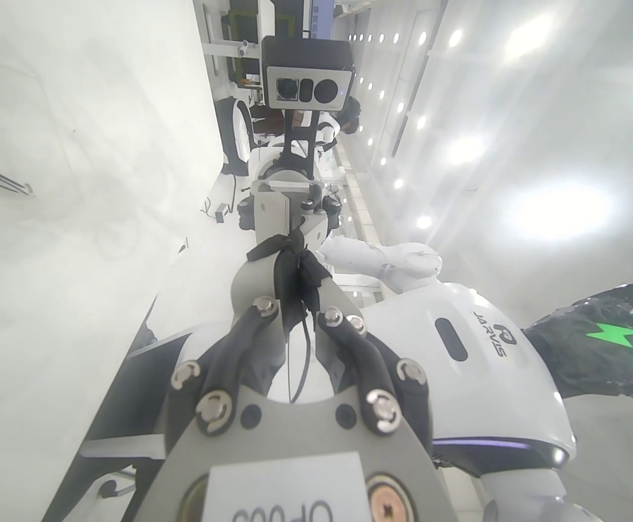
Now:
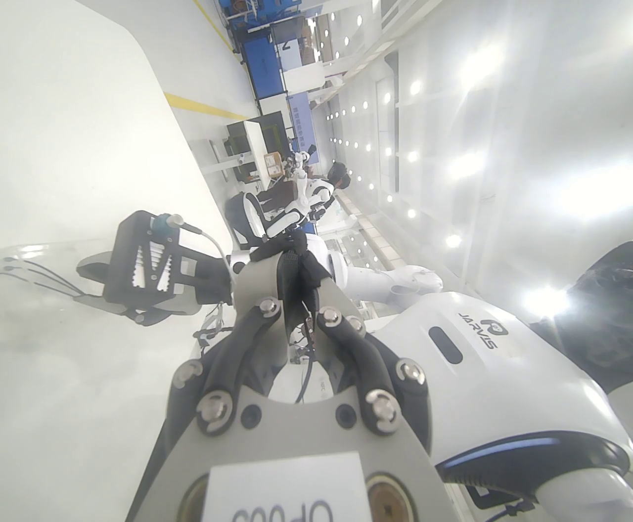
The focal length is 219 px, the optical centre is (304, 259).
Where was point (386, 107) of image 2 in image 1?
[417, 50]
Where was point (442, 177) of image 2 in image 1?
[440, 155]
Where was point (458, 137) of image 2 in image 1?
[472, 116]
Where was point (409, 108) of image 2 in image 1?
[439, 61]
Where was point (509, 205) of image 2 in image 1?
[485, 203]
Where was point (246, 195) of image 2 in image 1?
[238, 102]
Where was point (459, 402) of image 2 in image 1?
[454, 398]
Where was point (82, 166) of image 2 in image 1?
out of view
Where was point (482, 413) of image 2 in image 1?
[474, 413]
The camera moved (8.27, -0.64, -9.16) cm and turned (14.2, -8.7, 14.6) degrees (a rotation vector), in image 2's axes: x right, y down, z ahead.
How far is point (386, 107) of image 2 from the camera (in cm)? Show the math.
Match in image 1: (417, 50)
Lens distortion: small
Without the rotation = (417, 50) rotated by (-14.2, 8.7, -14.6) degrees = (391, 104)
Shift in x = 391 - 386 = 5 px, too small to triangulate
Depth by eye: about 570.1 cm
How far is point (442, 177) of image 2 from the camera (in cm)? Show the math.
Match in image 1: (440, 155)
Lens distortion: small
Without the rotation = (440, 155) rotated by (-14.2, 8.7, -14.6) degrees = (448, 175)
Shift in x = 448 - 442 = 6 px, too small to triangulate
Depth by eye: about 466.8 cm
